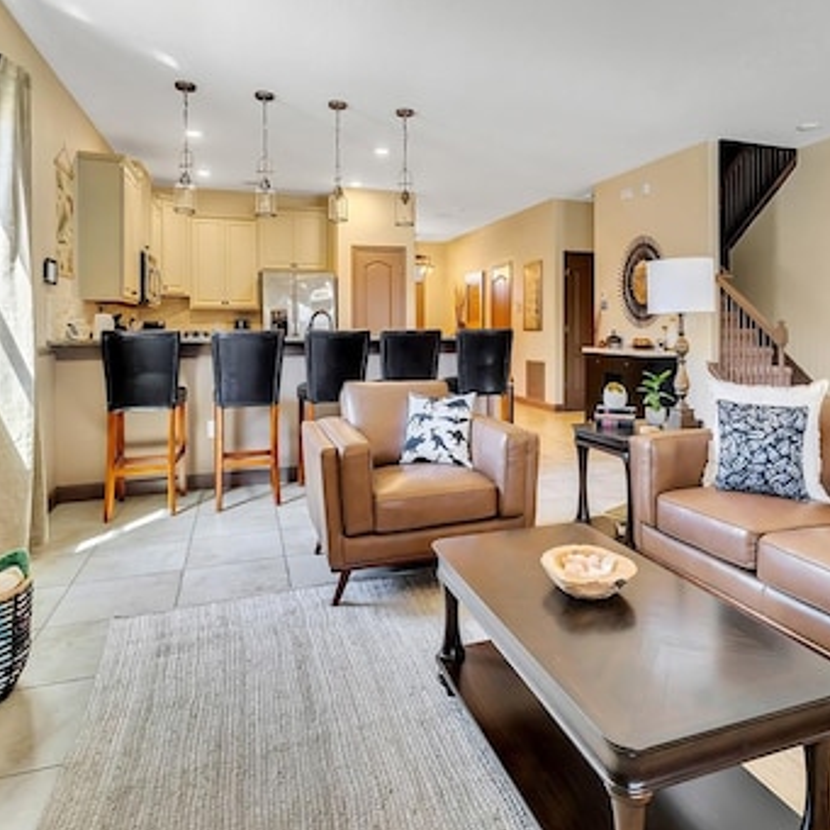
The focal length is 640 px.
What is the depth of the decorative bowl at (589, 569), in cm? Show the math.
Endpoints: (543, 569), (638, 569)
Physical span ≈ 24.9 cm
Apparent span = 638 - 543 = 95 px
Distance from the camera = focal length * physical span / apparent span = 640 * 24.9 / 95 = 167.7 cm
